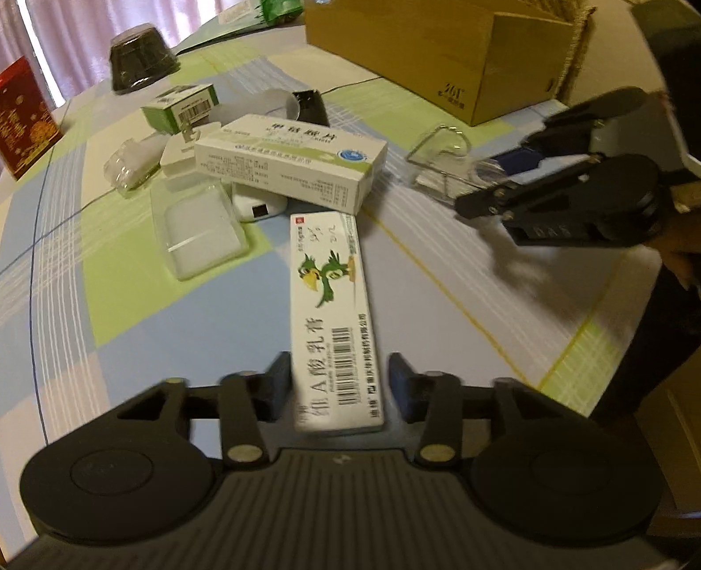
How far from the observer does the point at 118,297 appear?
192 mm

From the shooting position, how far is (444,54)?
0.258m

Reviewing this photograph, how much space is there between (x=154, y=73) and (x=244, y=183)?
1.320ft

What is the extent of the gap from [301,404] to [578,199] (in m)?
0.148

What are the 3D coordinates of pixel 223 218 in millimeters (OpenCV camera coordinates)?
(-91, -47, 221)

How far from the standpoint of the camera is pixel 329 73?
14.16 inches

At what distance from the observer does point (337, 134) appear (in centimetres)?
21.4

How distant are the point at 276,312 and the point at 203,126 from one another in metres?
0.198

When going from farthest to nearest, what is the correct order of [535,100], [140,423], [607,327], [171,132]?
[535,100] > [171,132] > [607,327] > [140,423]

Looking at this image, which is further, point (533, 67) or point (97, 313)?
point (533, 67)

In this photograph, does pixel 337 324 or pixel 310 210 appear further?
pixel 310 210

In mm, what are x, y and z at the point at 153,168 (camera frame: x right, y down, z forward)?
(-188, -110, 260)

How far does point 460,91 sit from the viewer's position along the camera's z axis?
10.89 inches

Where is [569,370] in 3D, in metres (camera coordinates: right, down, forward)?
(0.136, 0.054, 0.167)

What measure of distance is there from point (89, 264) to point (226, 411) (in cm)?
22.9

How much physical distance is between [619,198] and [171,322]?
0.803ft

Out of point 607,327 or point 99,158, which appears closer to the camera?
point 607,327

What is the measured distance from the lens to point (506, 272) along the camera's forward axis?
8.04 inches

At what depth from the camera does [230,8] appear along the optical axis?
1.524 ft

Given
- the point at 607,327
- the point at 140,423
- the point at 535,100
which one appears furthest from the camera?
the point at 535,100

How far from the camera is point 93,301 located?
18.9 centimetres

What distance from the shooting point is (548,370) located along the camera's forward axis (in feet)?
0.550

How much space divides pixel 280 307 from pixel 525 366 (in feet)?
0.491
